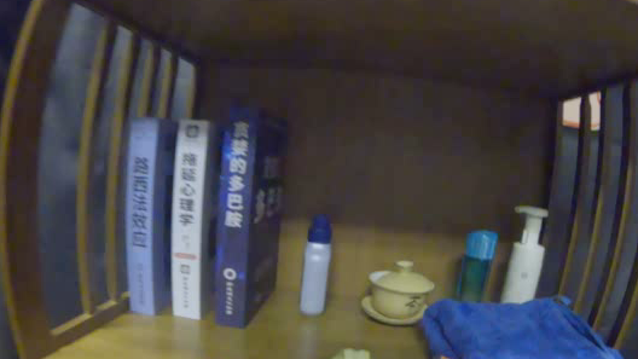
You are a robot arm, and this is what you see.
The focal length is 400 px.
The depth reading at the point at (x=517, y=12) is 278 millimeters.
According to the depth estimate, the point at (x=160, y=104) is 462 millimeters from the camera.
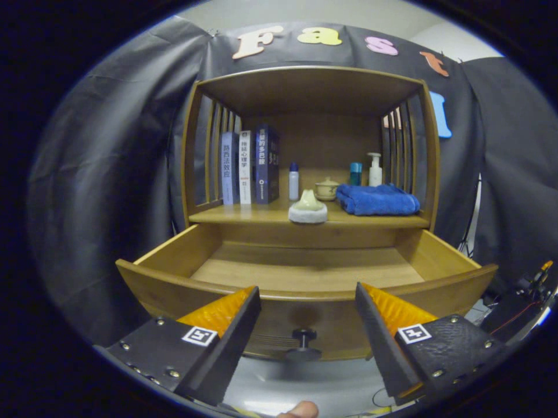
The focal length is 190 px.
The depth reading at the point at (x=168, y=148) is 680 millimeters.
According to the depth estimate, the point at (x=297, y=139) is 654 millimeters from the camera.
